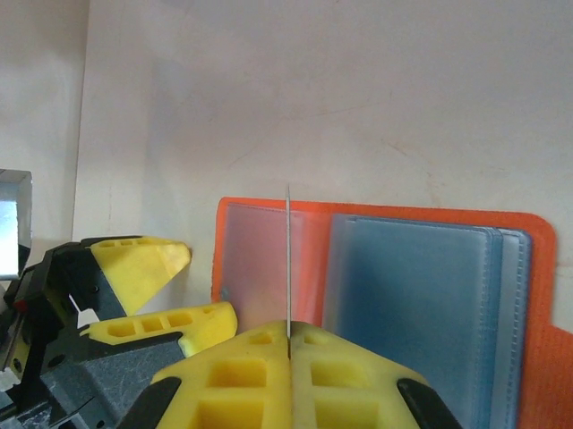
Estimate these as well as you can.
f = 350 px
[request] how much deeper in the frame is the spot at pixel (378, 169) than the spot at pixel (243, 367)
A) 24.0 centimetres
B) 6.7 centimetres
C) 12.7 centimetres
D) 3.5 centimetres
[reply] B)
[request] how much deeper in the frame is the spot at pixel (75, 322) than the spot at pixel (463, 196)
A) 16.8 centimetres
B) 67.6 centimetres
C) 8.4 centimetres
D) 33.7 centimetres
[reply] C)
[request] how much deeper in the frame is the spot at pixel (299, 15) than the spot at pixel (486, 93)
A) 6.9 centimetres
B) 26.0 centimetres
C) 13.4 centimetres
D) 3.6 centimetres
[reply] A)
[request] what is distance of the spot at pixel (438, 40) to the camera
A) 21.5 centimetres
B) 12.3 centimetres
C) 37.5 centimetres
D) 65.4 centimetres
[reply] B)
